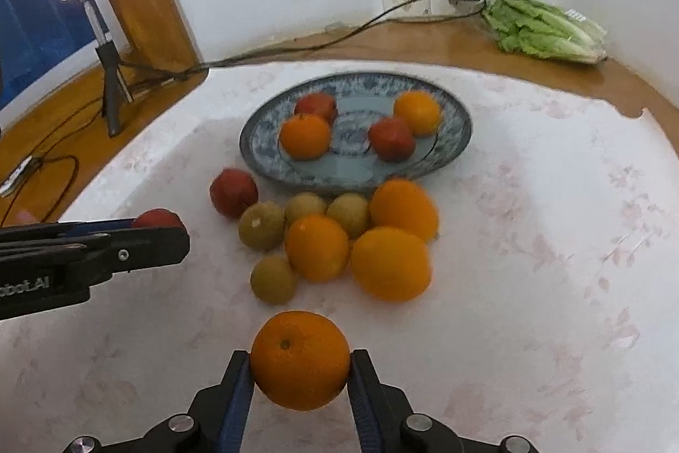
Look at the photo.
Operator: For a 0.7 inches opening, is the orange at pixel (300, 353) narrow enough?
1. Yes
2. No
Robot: 2
